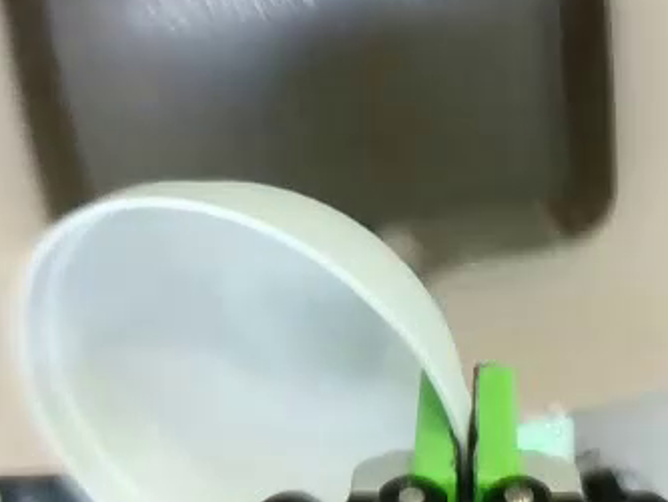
Query: How much distance separates the camera from the pale grey bowl at pixel (209,360)? A rough figure will do. Tell me briefly.
Result: I'd say 18 cm.
Query: Range to point (295,35)? A rough figure will do. Tell me briefly.
Result: That's 34 cm.
Query: What distance is point (27,193) from the camera at? A rough figure will do. Tell me briefly.
Result: 38 cm.
Query: Can you measure point (648,368) to the pale grey bowl at pixel (209,360)? A rough figure will do. Tell me briefly.
Result: That's roughly 33 cm.
Query: What's the distance from my viewpoint to point (648,368)? A rough figure will do. Tell me briefly.
Result: Approximately 42 cm.
